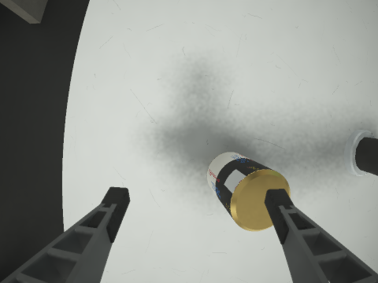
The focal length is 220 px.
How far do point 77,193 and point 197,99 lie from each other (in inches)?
8.90

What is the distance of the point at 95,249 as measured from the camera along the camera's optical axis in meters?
0.067

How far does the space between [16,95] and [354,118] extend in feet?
5.334

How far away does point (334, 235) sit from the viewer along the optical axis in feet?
1.200

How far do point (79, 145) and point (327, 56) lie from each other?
1.426 ft

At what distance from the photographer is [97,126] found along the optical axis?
0.291m

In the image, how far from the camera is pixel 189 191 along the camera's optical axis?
31.7 centimetres

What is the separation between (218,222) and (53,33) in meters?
1.425

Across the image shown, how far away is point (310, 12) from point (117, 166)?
0.414m

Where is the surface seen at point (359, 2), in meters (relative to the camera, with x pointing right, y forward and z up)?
(0.380, 0.323, 0.310)

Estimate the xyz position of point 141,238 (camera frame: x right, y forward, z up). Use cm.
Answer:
(-7.4, 31.6, -15.0)

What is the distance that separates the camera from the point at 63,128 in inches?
46.04

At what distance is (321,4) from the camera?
0.312m

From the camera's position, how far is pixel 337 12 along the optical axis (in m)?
0.318

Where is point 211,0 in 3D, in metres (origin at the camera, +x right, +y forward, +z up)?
(0.034, 0.291, 0.215)

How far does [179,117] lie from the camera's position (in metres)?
0.304

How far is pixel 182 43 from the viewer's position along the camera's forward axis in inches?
11.55

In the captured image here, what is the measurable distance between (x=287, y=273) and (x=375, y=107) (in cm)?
38.8
